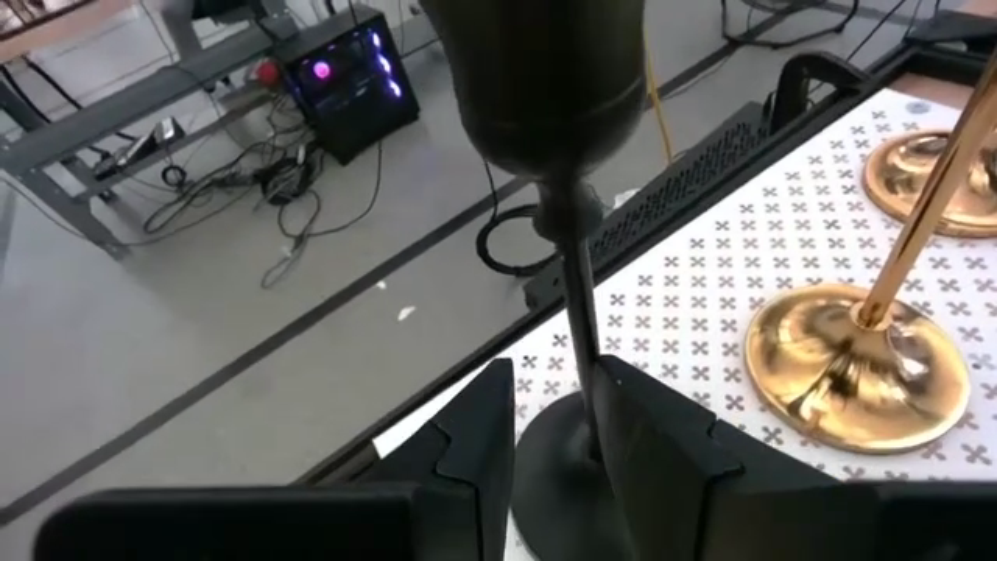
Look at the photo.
[INFO] shift to point the gripper at the black candle stick holder near (549, 94) (inches; positive means right and up): (-0.2, +2.2)
